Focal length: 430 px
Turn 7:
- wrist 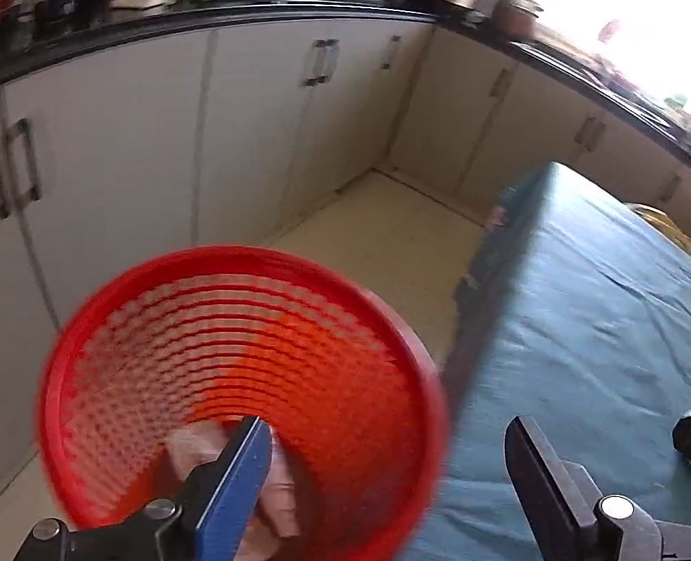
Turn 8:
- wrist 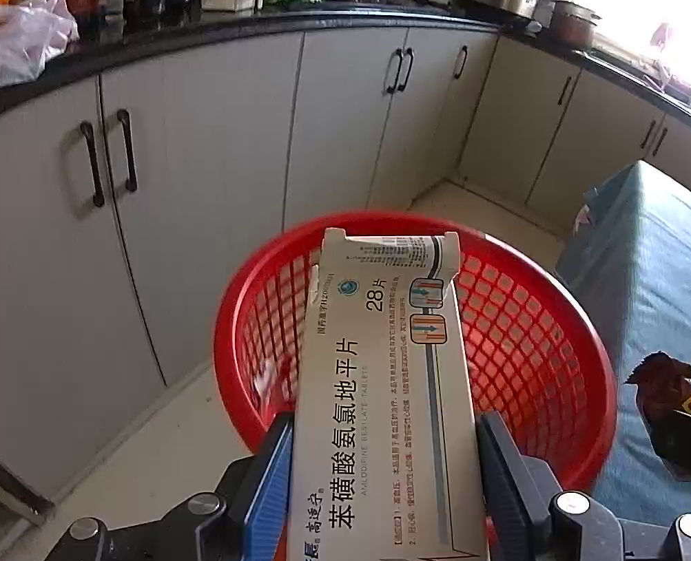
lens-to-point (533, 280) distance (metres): 0.25
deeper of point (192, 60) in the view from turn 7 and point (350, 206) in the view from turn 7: point (350, 206) in the view from turn 7
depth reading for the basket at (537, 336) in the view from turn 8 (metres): 0.25
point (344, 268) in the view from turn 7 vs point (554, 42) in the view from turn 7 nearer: point (344, 268) in the view from turn 7
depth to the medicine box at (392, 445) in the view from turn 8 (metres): 0.11
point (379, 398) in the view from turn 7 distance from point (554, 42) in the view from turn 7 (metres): 2.13
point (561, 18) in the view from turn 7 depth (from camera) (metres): 1.61
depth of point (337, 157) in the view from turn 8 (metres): 1.02
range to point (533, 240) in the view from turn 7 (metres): 0.38
